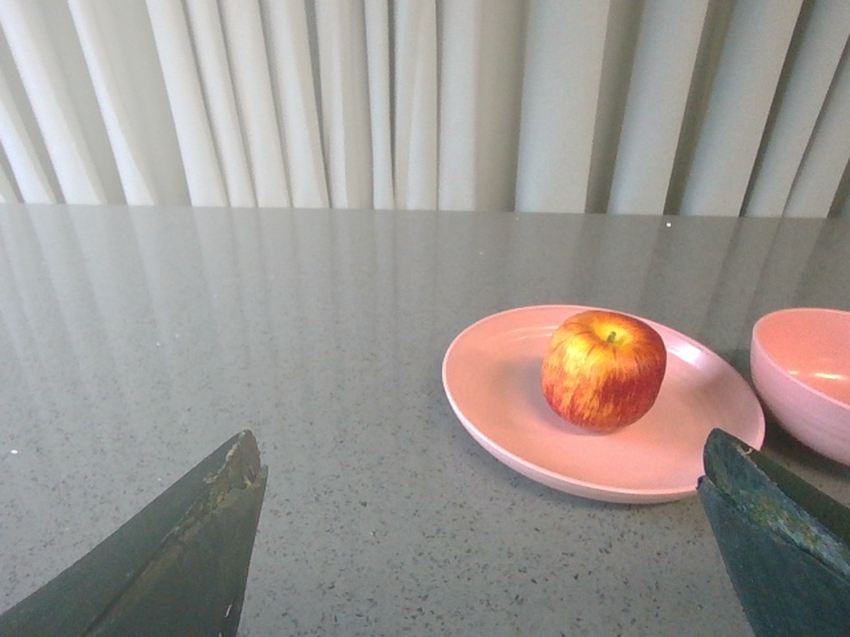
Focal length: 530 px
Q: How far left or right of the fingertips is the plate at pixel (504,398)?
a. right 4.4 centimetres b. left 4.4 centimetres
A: a. right 4.4 centimetres
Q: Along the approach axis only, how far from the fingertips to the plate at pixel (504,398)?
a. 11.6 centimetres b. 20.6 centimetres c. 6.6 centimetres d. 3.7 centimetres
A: b. 20.6 centimetres
